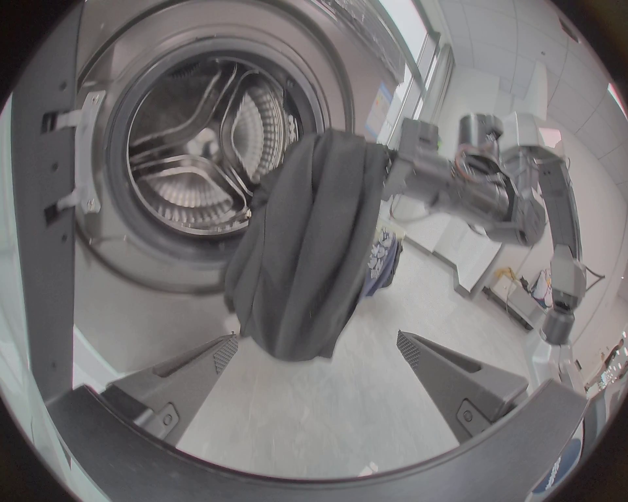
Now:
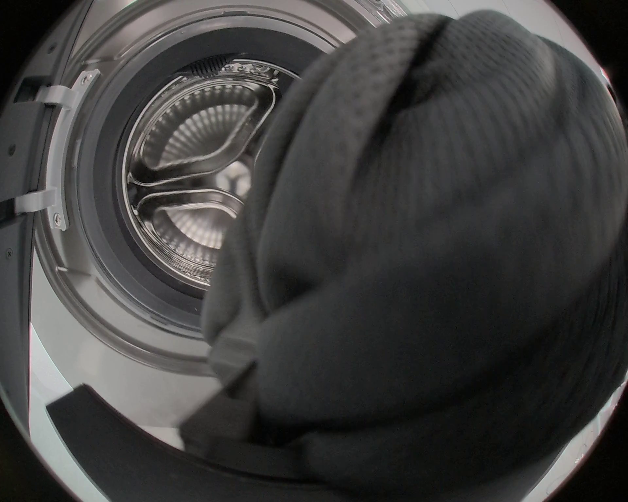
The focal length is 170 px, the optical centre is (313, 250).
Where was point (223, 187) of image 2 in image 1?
[193, 152]
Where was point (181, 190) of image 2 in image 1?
[157, 160]
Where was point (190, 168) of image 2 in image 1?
[163, 140]
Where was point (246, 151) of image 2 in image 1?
[213, 117]
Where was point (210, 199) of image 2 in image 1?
[183, 164]
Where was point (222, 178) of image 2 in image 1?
[192, 144]
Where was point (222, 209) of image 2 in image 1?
[193, 171]
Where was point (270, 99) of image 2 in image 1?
[232, 69]
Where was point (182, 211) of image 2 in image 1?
[158, 178]
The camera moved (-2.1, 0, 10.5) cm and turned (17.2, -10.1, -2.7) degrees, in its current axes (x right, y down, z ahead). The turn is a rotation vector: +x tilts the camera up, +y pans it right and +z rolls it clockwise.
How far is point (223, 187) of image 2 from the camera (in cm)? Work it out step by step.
Same point in image 1: (193, 152)
Lens distortion: too large to triangulate
Estimated depth ≈ 35.0 cm
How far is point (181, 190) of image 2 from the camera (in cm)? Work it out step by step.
Same point in image 1: (157, 160)
Lens distortion: too large to triangulate
Estimated depth ≈ 31.0 cm
